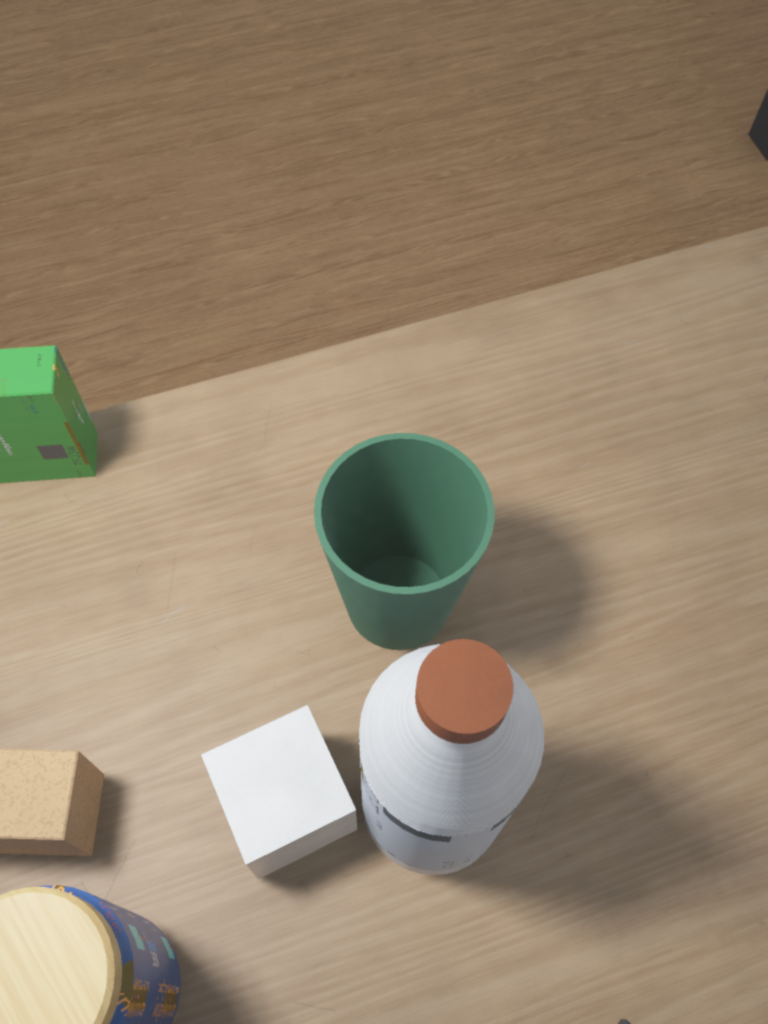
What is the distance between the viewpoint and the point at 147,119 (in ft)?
6.032

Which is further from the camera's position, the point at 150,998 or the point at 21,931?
the point at 150,998

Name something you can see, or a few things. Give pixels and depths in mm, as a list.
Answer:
- bottle (446, 754): 322 mm

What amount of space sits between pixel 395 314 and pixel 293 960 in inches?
51.67

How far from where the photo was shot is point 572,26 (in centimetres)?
196.7

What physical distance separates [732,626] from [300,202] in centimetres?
141.5

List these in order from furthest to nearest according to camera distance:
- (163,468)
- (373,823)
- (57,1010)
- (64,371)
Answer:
(163,468) > (64,371) > (373,823) > (57,1010)

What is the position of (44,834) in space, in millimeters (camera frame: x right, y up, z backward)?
(-142, -135, -416)

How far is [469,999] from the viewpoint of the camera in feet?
1.422

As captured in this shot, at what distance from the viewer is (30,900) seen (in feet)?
1.106

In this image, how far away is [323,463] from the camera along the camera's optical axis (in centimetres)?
55.4

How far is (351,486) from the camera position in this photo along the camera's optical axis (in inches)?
17.90

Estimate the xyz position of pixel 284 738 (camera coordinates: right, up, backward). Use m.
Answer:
(-0.043, -0.099, -0.434)

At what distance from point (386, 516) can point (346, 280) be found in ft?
4.088

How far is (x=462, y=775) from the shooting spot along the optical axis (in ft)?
1.073

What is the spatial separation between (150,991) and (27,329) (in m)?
1.425

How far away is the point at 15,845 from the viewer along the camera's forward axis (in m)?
0.434

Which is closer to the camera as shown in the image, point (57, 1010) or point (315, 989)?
point (57, 1010)
